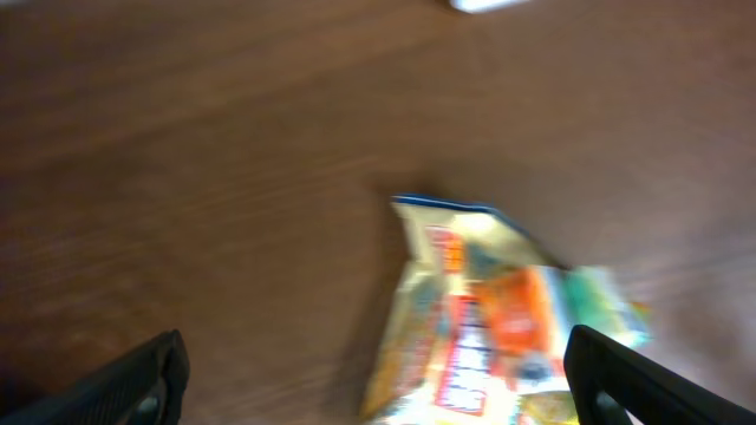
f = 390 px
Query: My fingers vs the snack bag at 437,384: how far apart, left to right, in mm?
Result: Just about 42 mm to the right.
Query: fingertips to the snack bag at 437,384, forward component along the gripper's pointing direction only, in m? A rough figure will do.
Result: I'd say 0.12 m.
